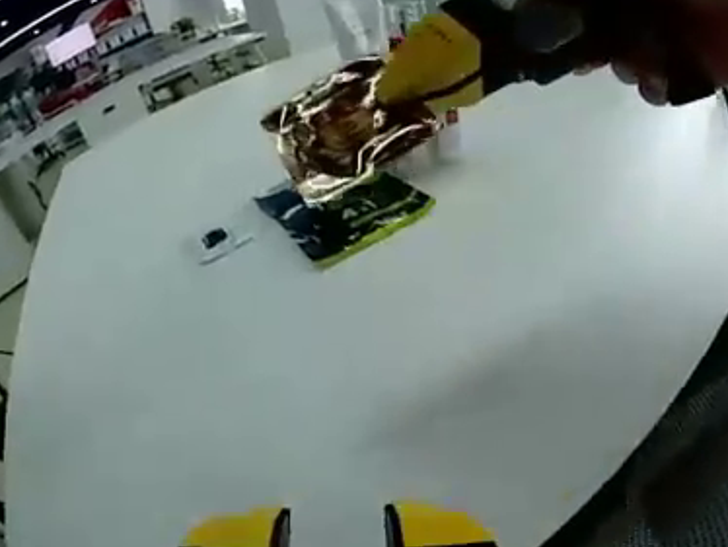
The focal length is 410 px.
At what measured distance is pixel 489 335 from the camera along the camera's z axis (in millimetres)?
225

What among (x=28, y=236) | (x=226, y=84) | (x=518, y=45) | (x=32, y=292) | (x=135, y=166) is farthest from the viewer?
(x=28, y=236)

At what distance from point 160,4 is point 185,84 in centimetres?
167.2

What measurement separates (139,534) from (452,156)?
39.1 centimetres

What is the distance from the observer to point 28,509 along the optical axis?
0.16 meters

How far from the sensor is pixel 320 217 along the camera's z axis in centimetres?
34.4

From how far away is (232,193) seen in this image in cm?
41.7

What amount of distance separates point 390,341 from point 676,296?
202mm

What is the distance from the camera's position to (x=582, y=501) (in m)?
0.14

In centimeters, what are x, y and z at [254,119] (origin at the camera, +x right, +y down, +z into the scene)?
(-17.3, -25.4, 62.2)

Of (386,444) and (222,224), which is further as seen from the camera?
(222,224)

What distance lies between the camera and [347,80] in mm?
163

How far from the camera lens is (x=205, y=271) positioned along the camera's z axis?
314 millimetres

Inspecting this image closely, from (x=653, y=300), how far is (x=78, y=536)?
380mm

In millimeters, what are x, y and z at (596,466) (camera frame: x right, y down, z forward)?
(112, 86, 156)

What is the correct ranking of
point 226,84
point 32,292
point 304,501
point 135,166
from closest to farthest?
1. point 304,501
2. point 32,292
3. point 135,166
4. point 226,84

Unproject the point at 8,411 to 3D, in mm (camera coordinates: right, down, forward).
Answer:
(-288, 104, 227)

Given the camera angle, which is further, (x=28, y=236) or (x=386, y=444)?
(x=28, y=236)

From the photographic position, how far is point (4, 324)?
5.266 ft

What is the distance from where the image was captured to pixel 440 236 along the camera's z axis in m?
0.30

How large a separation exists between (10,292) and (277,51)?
2.32 m

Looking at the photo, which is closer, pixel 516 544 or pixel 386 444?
pixel 516 544

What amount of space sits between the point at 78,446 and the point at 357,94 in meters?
0.26
